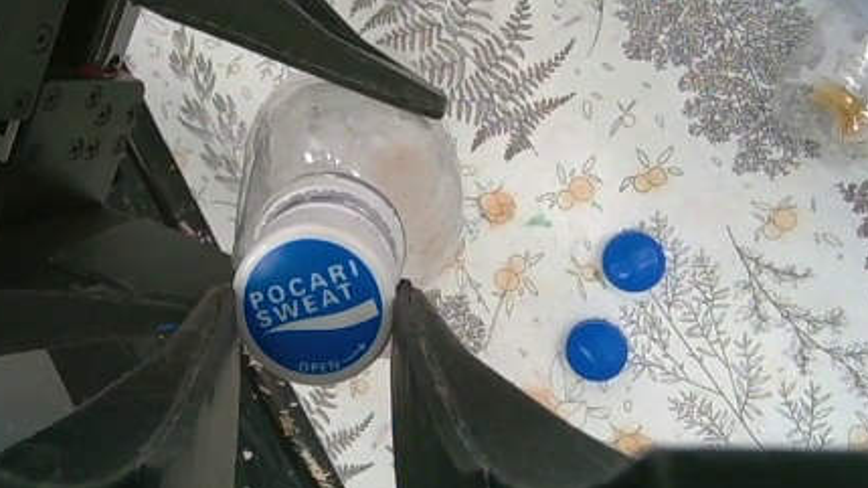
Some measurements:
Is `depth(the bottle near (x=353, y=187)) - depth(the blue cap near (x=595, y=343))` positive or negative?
Negative.
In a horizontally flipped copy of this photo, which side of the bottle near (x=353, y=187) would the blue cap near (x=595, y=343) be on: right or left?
Left.
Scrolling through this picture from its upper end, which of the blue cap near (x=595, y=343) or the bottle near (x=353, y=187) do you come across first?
The bottle.
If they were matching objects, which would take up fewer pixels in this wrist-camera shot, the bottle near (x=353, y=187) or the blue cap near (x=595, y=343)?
The blue cap.
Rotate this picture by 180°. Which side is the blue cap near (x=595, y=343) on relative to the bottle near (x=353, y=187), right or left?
Left.
